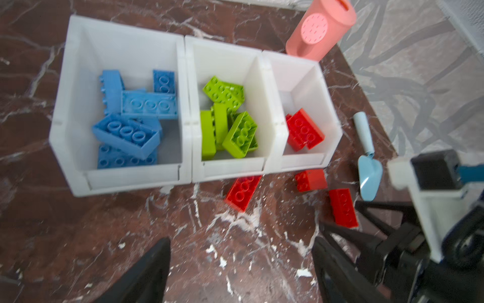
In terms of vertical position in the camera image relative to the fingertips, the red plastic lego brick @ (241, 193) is further up.
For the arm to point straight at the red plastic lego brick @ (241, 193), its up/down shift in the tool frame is 77 mm down.
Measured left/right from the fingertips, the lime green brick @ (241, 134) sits 3 mm right.
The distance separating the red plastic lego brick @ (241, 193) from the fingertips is 158 mm.
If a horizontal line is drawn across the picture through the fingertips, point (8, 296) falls below it.
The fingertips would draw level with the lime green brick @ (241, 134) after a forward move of 168 mm.
